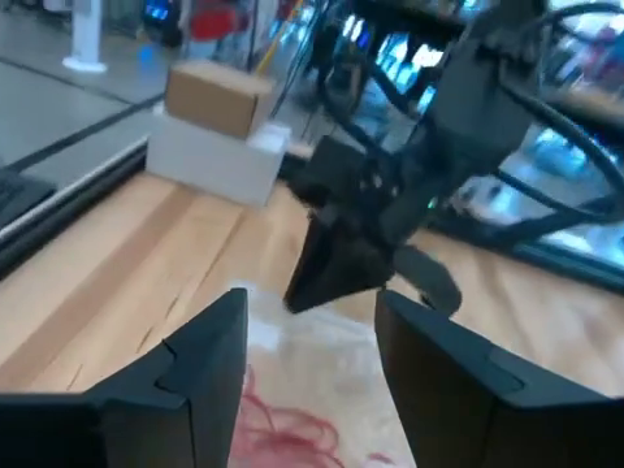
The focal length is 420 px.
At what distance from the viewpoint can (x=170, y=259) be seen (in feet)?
1.302

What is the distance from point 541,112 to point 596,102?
804 mm

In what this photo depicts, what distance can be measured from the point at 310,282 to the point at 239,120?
234 mm

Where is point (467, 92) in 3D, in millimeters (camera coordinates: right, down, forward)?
(93, -85, 263)

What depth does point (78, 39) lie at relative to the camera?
2755 mm

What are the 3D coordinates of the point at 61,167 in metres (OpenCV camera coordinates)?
(-1.167, -0.313, 1.862)

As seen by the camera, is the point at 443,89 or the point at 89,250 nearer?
the point at 443,89

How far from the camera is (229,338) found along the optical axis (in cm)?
7.9

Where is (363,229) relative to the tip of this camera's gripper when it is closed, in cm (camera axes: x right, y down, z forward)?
(3.7, -2.3, 20.9)

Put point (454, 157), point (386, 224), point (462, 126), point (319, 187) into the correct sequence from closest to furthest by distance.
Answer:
point (462, 126) < point (454, 157) < point (386, 224) < point (319, 187)

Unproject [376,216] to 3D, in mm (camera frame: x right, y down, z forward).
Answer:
(46, -13, 315)

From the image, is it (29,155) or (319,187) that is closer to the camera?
(319,187)

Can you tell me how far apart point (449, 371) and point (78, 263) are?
361 millimetres

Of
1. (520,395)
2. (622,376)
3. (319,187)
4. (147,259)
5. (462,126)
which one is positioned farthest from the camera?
(622,376)

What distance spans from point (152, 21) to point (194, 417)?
4.118 metres

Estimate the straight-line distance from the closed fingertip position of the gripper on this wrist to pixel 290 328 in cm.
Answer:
27.3

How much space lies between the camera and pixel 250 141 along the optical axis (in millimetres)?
494

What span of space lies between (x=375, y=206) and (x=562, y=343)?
331 mm

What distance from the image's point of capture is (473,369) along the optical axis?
67mm

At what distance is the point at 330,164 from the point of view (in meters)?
0.322

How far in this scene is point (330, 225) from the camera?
338mm

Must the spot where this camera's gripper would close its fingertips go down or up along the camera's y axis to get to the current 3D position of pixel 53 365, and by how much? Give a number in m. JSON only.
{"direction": "down", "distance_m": 0.069}

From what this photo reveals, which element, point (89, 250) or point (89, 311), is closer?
point (89, 311)

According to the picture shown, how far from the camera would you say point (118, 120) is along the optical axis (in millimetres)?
2452

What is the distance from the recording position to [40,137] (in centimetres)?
201.4

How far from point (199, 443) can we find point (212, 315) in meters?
0.028

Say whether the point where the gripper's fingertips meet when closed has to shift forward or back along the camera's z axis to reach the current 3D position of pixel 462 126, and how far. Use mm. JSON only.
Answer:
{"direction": "forward", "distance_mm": 151}
